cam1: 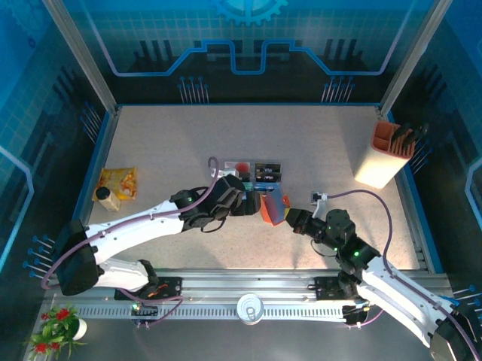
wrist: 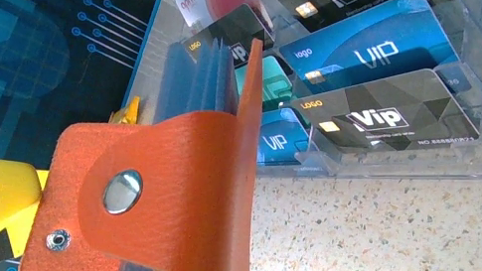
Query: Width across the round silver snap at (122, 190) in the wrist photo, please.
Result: 1.0 cm
